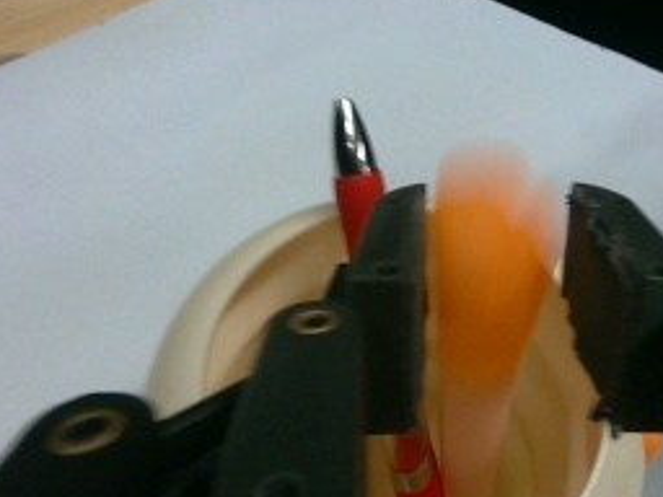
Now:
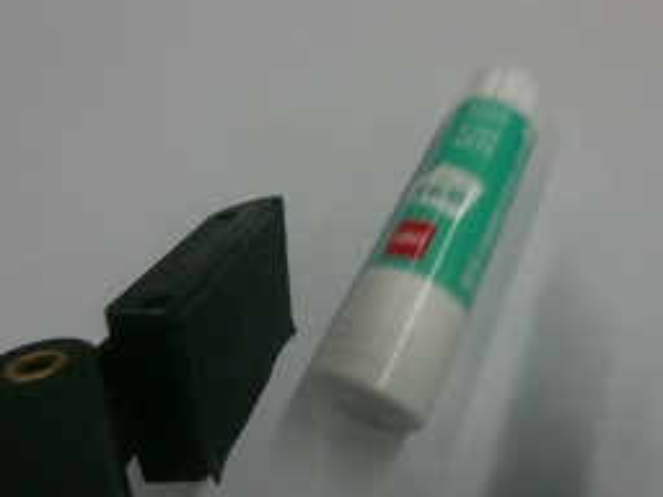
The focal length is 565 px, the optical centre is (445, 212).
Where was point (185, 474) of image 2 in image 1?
on the gripper
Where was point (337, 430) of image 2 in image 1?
out of view
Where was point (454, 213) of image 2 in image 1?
out of view
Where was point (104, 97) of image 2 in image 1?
out of view
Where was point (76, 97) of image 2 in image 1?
out of view
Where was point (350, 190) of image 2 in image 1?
out of view
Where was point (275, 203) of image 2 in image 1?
on the gripper
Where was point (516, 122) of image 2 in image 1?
out of view
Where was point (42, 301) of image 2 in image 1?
out of view
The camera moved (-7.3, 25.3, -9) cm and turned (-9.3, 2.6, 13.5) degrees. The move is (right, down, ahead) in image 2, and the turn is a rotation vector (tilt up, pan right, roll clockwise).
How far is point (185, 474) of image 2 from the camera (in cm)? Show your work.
Match in image 1: it moves with the camera, so can't triangulate
Depth by eye ~ 7.0 cm
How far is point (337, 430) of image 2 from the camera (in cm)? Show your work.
Match in image 1: out of view, so can't triangulate
Depth by eye ~ 12.4 cm
